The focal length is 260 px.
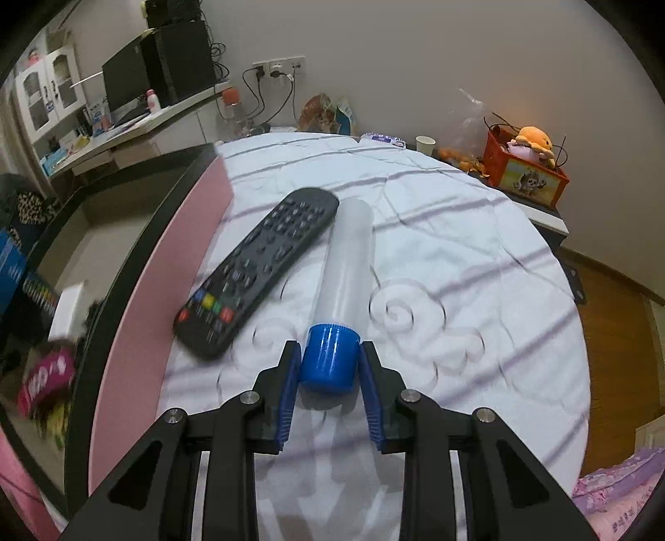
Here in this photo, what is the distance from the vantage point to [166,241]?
5.27 inches

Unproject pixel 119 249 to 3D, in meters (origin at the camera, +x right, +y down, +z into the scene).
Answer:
(-0.208, -0.036, 0.191)

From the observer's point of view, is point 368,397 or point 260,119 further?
point 260,119

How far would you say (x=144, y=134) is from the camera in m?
0.59

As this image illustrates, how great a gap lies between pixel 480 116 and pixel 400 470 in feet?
3.59

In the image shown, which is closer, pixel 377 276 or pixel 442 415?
pixel 442 415

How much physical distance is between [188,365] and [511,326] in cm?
19.7

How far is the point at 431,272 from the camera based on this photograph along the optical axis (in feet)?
0.51

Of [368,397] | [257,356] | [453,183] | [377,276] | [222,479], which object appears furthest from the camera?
[453,183]

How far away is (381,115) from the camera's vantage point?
0.85 m

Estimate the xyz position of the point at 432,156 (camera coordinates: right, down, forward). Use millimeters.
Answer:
(403, -499, 848)

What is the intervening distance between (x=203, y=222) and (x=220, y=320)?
8.5 cm

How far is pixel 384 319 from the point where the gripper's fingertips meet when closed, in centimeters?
3.6

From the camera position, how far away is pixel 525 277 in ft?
0.48

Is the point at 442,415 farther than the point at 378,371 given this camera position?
No

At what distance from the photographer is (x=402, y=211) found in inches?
7.56

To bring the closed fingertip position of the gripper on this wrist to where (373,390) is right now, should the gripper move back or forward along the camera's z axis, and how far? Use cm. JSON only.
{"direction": "back", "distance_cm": 4.5}

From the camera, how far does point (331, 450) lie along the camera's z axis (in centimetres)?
10.1

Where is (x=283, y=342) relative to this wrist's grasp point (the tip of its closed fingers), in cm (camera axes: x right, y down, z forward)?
(-2.5, -0.5, 0.8)

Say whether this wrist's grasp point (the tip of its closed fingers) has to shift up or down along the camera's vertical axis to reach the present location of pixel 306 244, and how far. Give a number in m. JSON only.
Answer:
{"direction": "up", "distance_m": 0.064}

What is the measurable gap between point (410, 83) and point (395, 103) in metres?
0.11

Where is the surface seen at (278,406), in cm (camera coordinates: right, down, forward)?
(-1.6, 3.9, 7.5)

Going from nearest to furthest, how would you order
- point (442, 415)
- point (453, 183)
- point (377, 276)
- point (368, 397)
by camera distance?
1. point (442, 415)
2. point (368, 397)
3. point (377, 276)
4. point (453, 183)

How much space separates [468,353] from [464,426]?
2.66 inches

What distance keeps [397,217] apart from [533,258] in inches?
4.74

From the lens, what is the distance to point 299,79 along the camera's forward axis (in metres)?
0.80

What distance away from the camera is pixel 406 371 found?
121 millimetres
